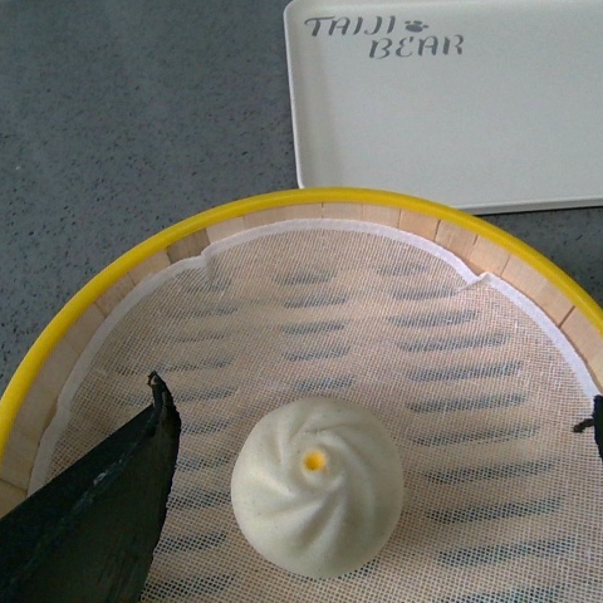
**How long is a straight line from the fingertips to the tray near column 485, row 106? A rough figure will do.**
about 33 cm

